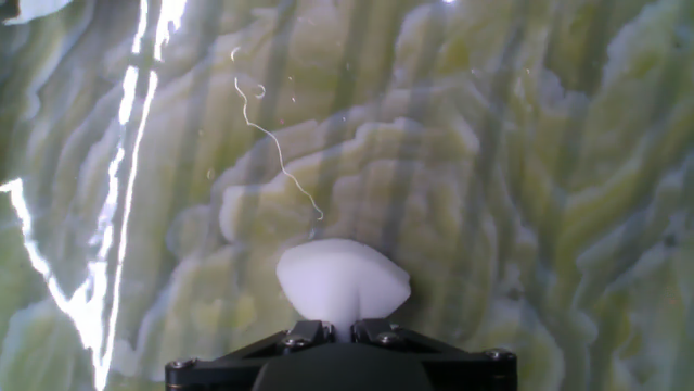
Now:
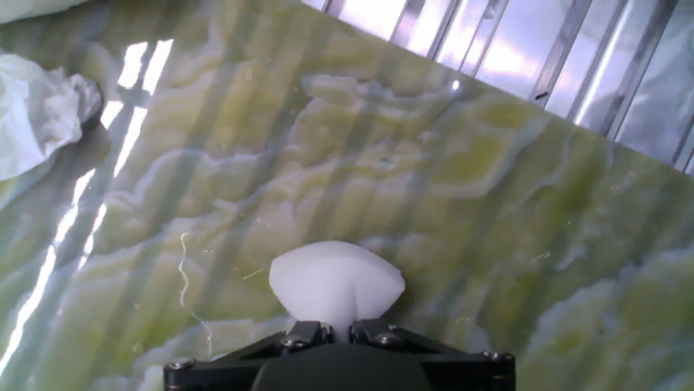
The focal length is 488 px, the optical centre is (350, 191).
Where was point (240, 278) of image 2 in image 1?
[294, 81]
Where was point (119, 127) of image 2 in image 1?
out of view
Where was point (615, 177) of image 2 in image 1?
out of view
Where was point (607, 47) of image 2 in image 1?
out of view
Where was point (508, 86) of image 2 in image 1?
out of view
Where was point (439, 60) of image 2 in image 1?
out of view
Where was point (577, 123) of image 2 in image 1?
out of view
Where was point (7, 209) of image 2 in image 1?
[58, 68]
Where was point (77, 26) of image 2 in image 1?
out of view
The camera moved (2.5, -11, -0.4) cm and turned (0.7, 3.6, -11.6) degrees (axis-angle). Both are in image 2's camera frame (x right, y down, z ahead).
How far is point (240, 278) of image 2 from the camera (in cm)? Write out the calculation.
Same point in image 1: (294, 81)
Lens distortion: small
With the camera's turn undone = (294, 81) rotated by (-0.7, -3.6, 11.6) degrees = (286, 74)
Parallax in y = 74 − 278 = -204 px
Pixels from centre = 74 − 191 = -117 px
Depth = (focal length × move down − pixels from centre × move ahead) / parallax = (488 × (-11) − (-117) × (-0.4)) / (-204) = (-5368 − 46.8) / (-204) = -5414.8 / (-204) = 26.5 cm
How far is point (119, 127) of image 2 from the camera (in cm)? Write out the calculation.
Same point in image 1: out of view, so can't triangulate
Estimated depth ≈ 27.1 cm
